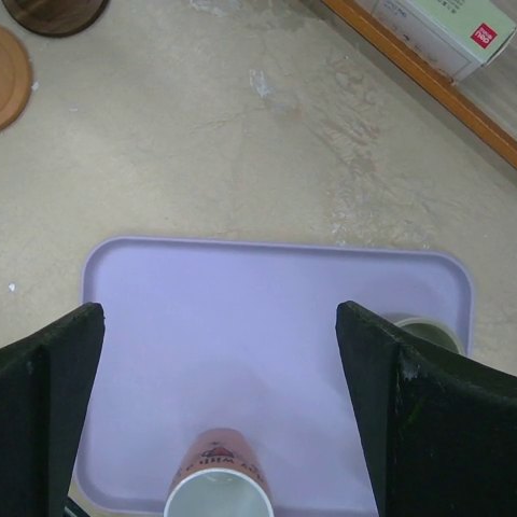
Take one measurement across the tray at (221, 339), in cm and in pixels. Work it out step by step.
True size ≈ 19.2 cm
Edge pixels: (268, 480), (279, 245)
Size in the image = √((279 − 268)² + (480 − 245)²) = 235 px
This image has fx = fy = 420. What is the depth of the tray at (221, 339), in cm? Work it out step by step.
Distance from the camera = focal length × true size / size in the image = 420 × 19.2 / 235 = 34.3 cm
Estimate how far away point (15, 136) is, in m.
0.342
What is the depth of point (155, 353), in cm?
34.3
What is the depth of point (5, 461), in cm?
8.2
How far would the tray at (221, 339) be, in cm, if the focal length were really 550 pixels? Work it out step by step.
Distance from the camera = focal length × true size / size in the image = 550 × 19.2 / 235 = 44.9 cm
